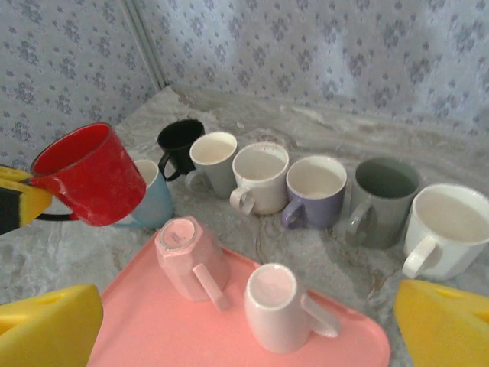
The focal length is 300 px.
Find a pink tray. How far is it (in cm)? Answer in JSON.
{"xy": [153, 329], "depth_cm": 40.6}
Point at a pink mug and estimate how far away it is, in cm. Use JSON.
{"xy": [192, 256], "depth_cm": 35.7}
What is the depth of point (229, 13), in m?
0.679
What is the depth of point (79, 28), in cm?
71.5
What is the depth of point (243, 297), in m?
0.415
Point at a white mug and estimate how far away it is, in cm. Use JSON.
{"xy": [279, 306], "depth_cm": 29.7}
